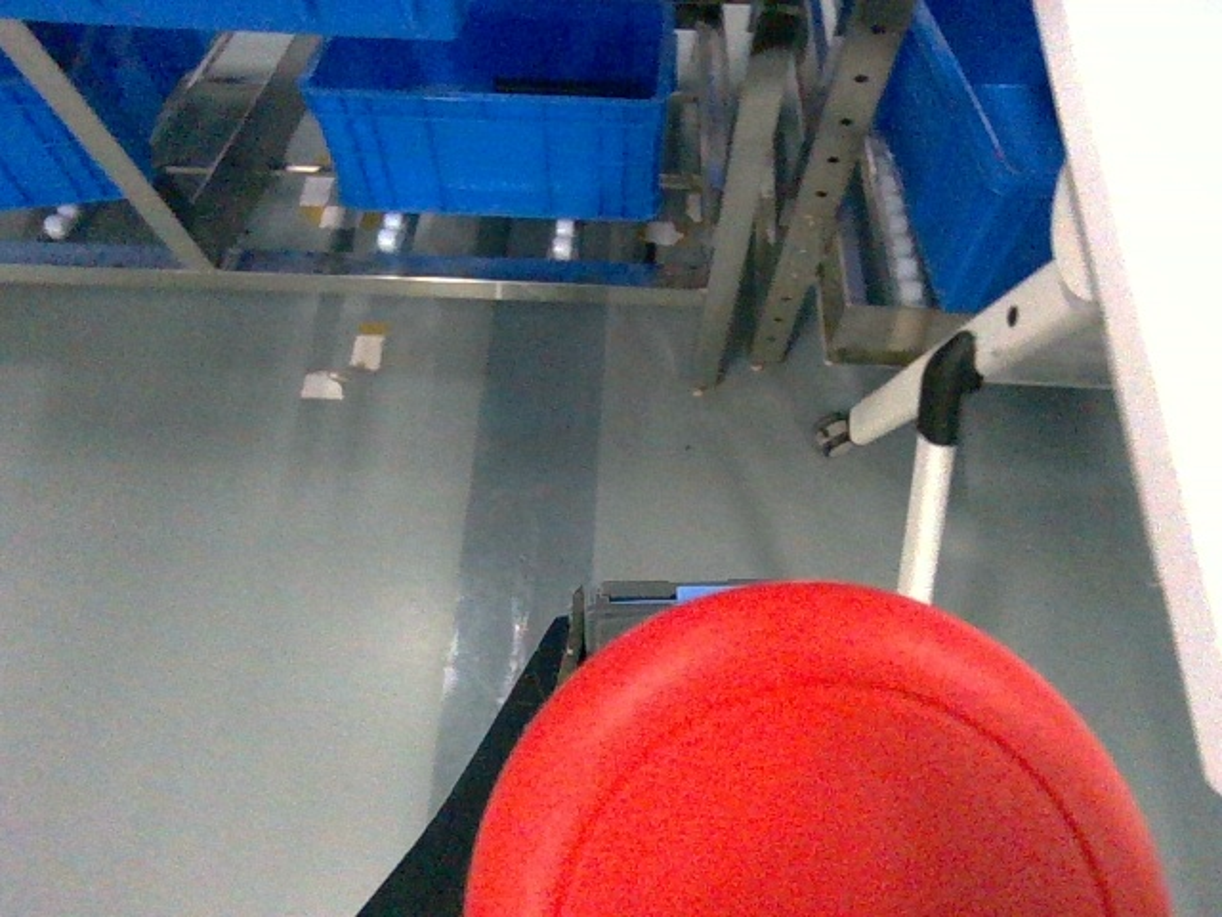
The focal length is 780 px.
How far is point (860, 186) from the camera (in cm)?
99.2
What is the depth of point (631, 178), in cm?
94.7
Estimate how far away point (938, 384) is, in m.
0.727
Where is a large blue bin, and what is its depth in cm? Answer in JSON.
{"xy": [44, 148], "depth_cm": 94.2}
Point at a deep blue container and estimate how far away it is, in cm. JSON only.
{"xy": [554, 138], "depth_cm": 90.6}
